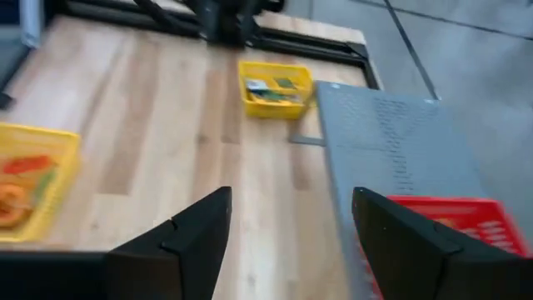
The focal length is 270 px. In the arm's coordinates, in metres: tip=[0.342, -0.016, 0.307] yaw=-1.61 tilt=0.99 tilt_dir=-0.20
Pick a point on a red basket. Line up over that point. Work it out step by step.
Red basket: pixel (475, 216)
Where the gripper would land: (218, 296)
Offset right in the picture ~ 0.284 m
Offset up in the picture ~ 0.076 m
Picture right, in the arm's axes = (cos(yaw), sin(yaw)) = (cos(-1.61), sin(-1.61)) = (-0.039, -0.999)
Picture up, in the arm's axes = (-sin(yaw), cos(yaw)) = (0.999, -0.039)
Move = offset right * picture right + offset up * picture up = 0.284 * (-0.039, -0.999) + 0.076 * (0.999, -0.039) = (0.065, -0.287) m
Target = tip + move = (0.342, -0.016) + (0.065, -0.287) = (0.407, -0.303) m
Distance to move = sqrt(0.065**2 + (-0.287)**2) = 0.294 m
Already lined up (within 0.02 m)? 0.294 >= 0.02, so no
